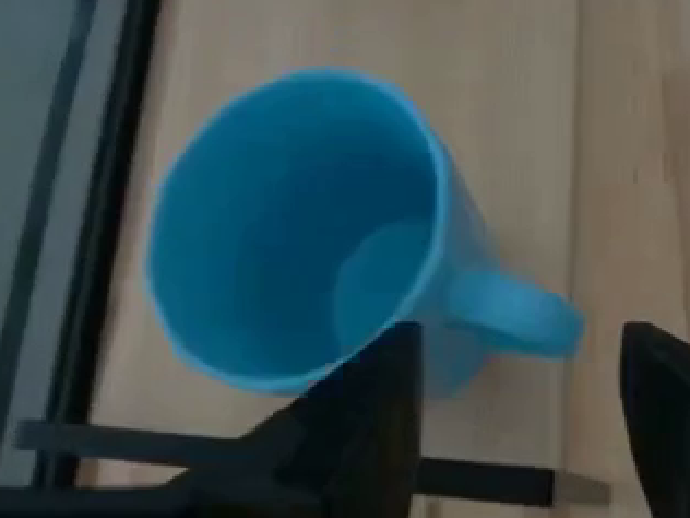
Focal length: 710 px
Tell me the distance from the viewpoint to the blue mug seen at (302, 254). Use millimeters. Number only. -> 246
How far away from the viewer does the spot at (191, 293) sit? Use millimeters. Number only. -> 198
Using depth, how far is the spot at (186, 90) from the blue mug seen at (302, 254)? Use millimeters. Number only. -> 130
What's the straight distance from the spot at (429, 324) over to the spot at (191, 293)? Use millimeters. Number only. -> 66
